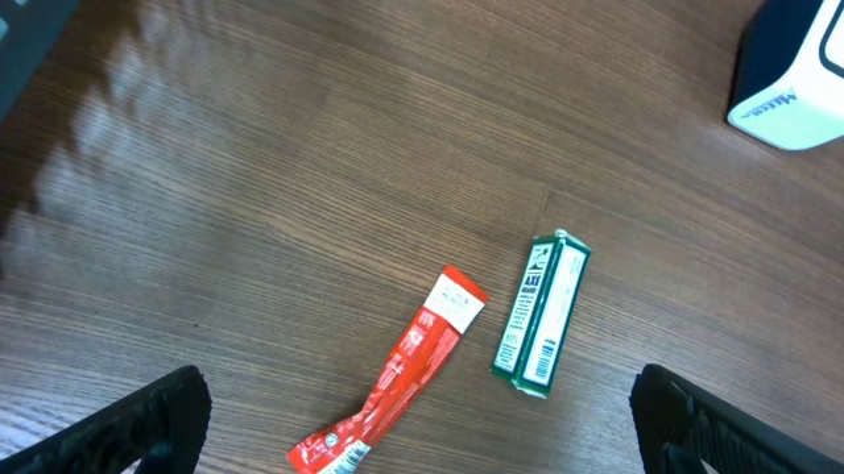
Query: Would the gripper's fingertips be past the red packet after a 50 mm push forward? Answer yes or no.
Result: No
Query: Determine whether the red packet lies to the right or left of the gripper in image coordinates.
Result: Left
Query: If you use the narrow green box seen at (546, 296) as a reference, is the red packet on the left or the right in the photo?
Result: Left
Query: Down or up in the image: which way moves the gripper toward the red packet?
Result: Down
Query: In the image, to move the narrow green box seen at (546, 296) to the red packet, is the direction down or up?
Result: Down
